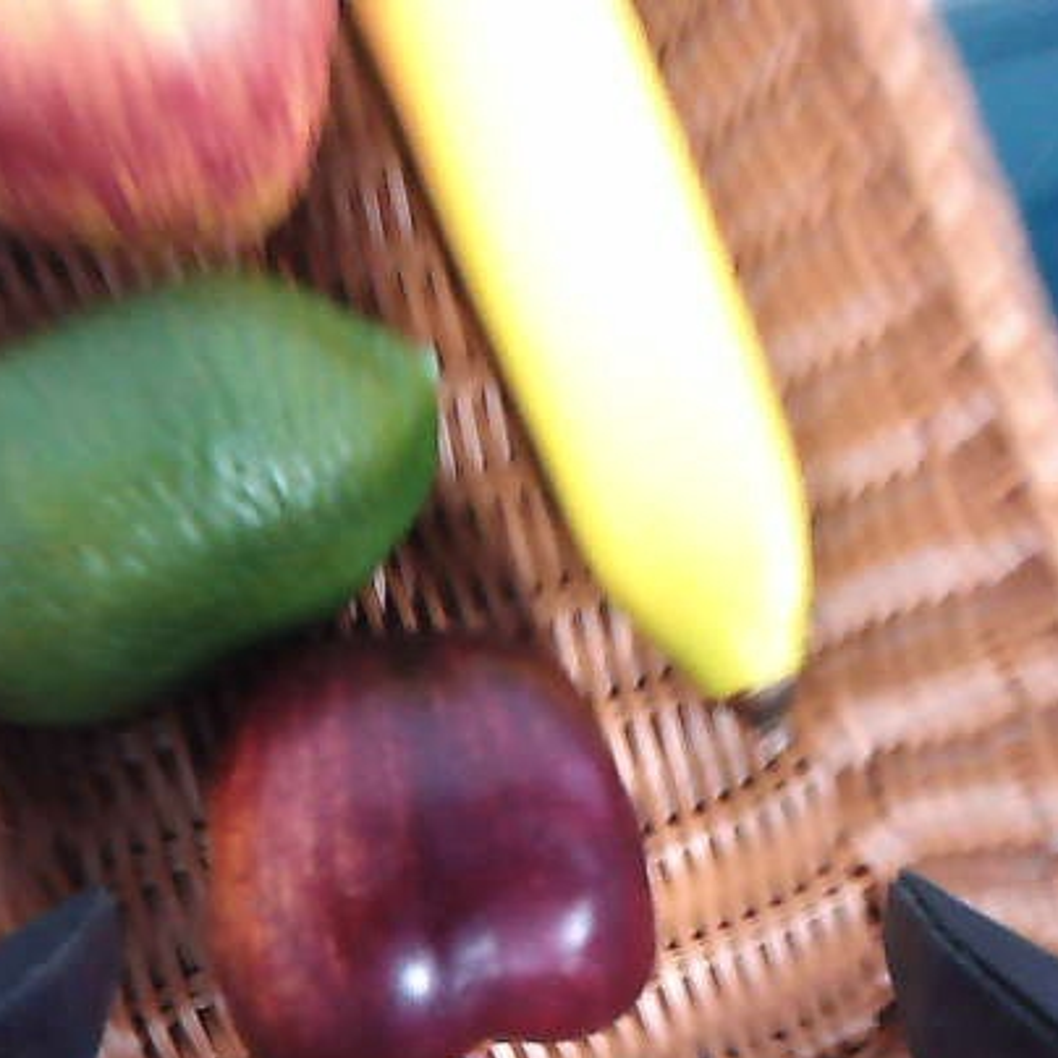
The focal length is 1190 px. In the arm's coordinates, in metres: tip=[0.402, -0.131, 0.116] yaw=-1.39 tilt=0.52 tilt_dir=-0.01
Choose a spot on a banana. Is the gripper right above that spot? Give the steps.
Banana: at (530, 103)
Where the gripper would land: (496, 901)
Gap right in the image ≈ 0.007 m
Gap up in the image ≈ 0.113 m
Image right, in the arm's axes = (cos(yaw), sin(yaw)) = (cos(-1.39), sin(-1.39)) = (0.180, -0.984)
Image up, in the arm's axes = (-sin(yaw), cos(yaw)) = (0.984, 0.180)
Move = gap right × image right + gap up × image up = 0.007 × (0.180, -0.984) + 0.113 × (0.984, 0.180) = (0.112, 0.013) m
Goal = tip + move = (0.402, -0.131) + (0.112, 0.013) = (0.514, -0.118) m
Distance to move = √(0.112² + 0.013²) = 0.113 m
Lined up (within 0.02 m)? 0.113 ≥ 0.02, so no
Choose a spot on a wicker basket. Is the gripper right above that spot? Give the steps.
Wicker basket: at (1001, 739)
Where the gripper would land: (496, 901)
Gap right in the image ≈ 0.081 m
Gap up in the image ≈ 0.022 m
Image right, in the arm's axes = (cos(yaw), sin(yaw)) = (cos(-1.39), sin(-1.39)) = (0.180, -0.984)
Image up, in the arm's axes = (-sin(yaw), cos(yaw)) = (0.984, 0.180)
Move = gap right × image right + gap up × image up = 0.081 × (0.180, -0.984) + 0.022 × (0.984, 0.180) = (0.036, -0.076) m
Goal = tip + move = (0.402, -0.131) + (0.036, -0.076) = (0.438, -0.207) m
Distance to move = √(0.036² + (-0.076)²) = 0.084 m
Lined up (within 0.02 m)? 0.084 ≥ 0.02, so no
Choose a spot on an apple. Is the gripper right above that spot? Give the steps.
Apple: at (82, 119)
Where the gripper would land: (496, 901)
Gap right in the image ≈ -0.052 m
Gap up in the image ≈ 0.099 m
Image right, in the arm's axes = (cos(yaw), sin(yaw)) = (cos(-1.39), sin(-1.39)) = (0.180, -0.984)
Image up, in the arm's axes = (-sin(yaw), cos(yaw)) = (0.984, 0.180)
Move = gap right × image right + gap up × image up = -0.052 × (0.180, -0.984) + 0.099 × (0.984, 0.180) = (0.088, 0.069) m
Goal = tip + move = (0.402, -0.131) + (0.088, 0.069) = (0.490, -0.062) m
Distance to move = √(0.088² + 0.069²) = 0.112 m
Lined up (within 0.02 m)? 0.112 ≥ 0.02, so no
